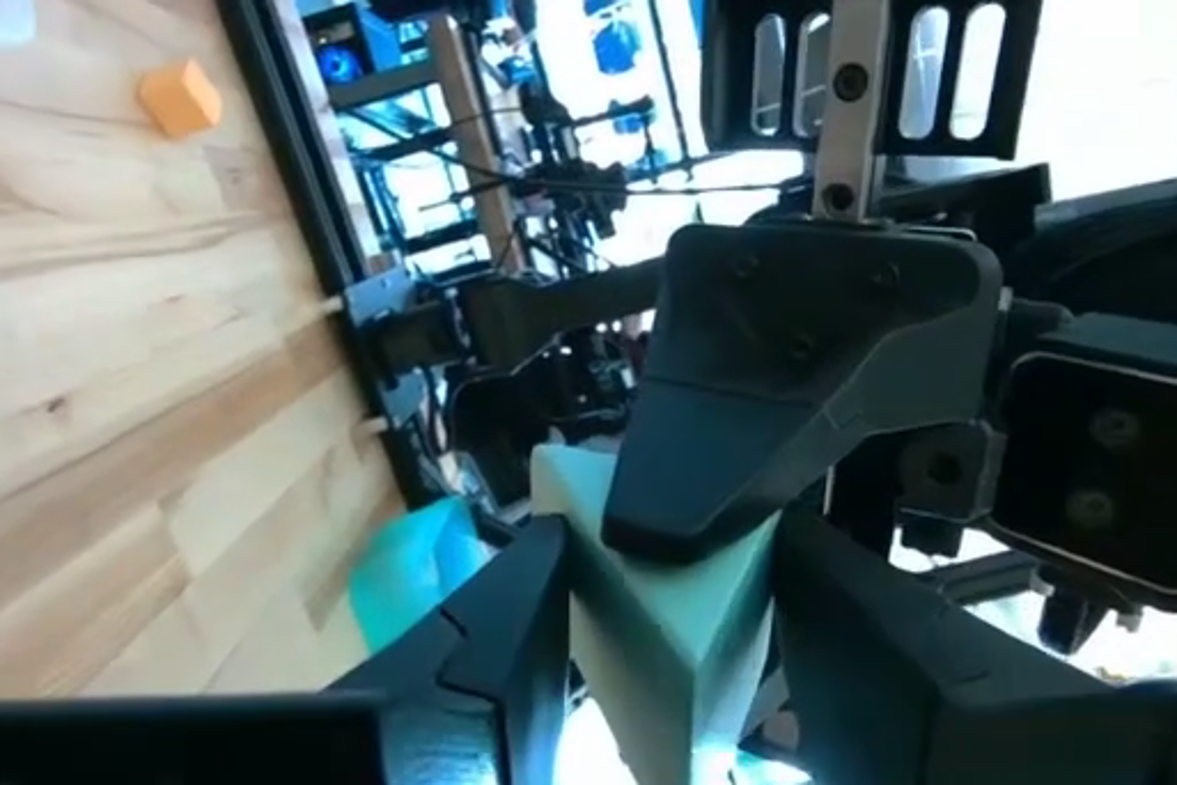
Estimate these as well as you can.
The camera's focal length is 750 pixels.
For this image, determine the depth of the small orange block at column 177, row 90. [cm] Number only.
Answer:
42.9
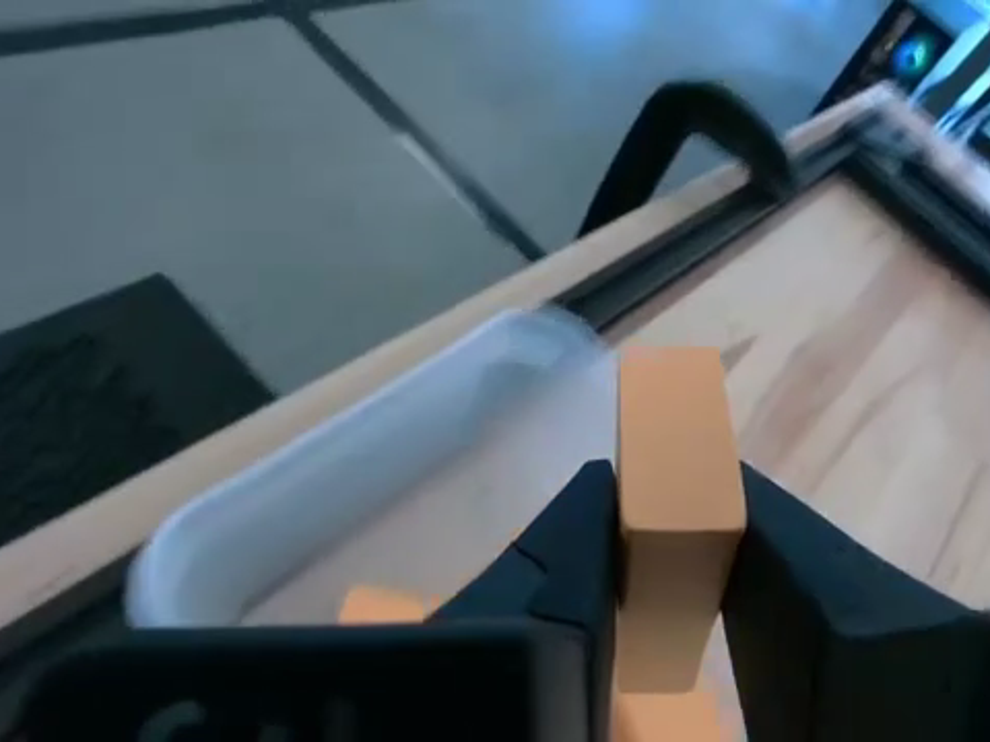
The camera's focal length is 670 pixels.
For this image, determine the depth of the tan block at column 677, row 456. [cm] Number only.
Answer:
8.8
